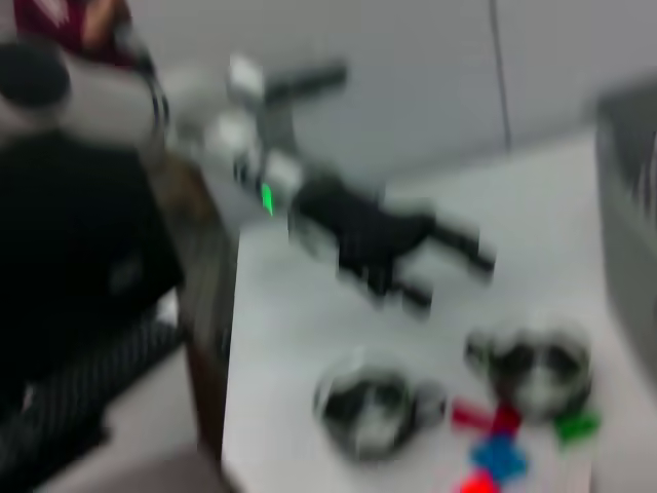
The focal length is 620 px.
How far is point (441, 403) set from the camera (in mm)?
503

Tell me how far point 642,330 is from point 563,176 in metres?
0.354

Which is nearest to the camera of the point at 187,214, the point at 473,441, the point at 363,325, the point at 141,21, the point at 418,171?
the point at 473,441

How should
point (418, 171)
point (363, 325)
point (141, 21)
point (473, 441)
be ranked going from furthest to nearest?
1. point (418, 171)
2. point (141, 21)
3. point (363, 325)
4. point (473, 441)

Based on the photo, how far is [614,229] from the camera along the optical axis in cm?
44.1

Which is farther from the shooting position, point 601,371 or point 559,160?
point 559,160

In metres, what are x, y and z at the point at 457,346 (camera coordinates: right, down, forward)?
(0.110, 0.088, 0.560)

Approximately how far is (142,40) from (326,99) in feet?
0.751

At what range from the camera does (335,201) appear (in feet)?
1.654

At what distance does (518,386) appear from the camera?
0.480 meters

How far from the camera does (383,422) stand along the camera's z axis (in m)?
0.505

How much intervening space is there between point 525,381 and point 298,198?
235mm

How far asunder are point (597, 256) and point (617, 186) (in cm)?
21.5

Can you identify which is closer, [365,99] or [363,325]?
[363,325]

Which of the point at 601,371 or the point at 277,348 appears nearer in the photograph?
the point at 601,371

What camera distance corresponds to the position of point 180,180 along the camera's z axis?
7.862 ft

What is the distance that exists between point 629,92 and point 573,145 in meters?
0.350

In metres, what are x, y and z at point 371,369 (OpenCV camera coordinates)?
(0.030, 0.101, 0.518)

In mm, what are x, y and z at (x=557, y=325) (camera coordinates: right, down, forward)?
(196, 68, 551)

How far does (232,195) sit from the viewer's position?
850 millimetres

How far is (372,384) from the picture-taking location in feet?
1.687

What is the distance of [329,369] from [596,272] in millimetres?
271

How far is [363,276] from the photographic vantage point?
0.493 meters
